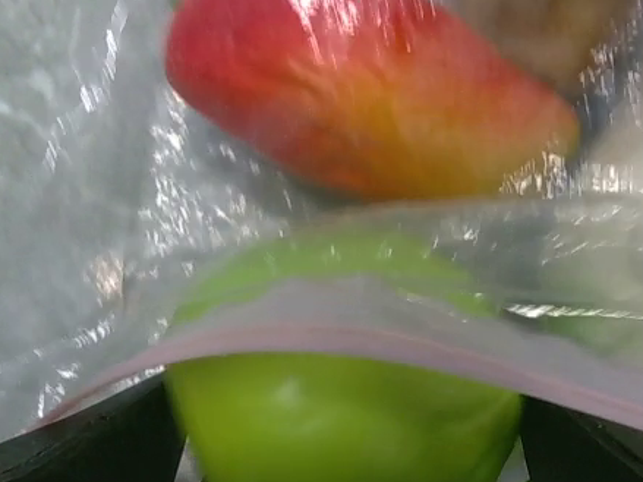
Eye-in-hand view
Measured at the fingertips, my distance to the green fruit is 4.1 cm.
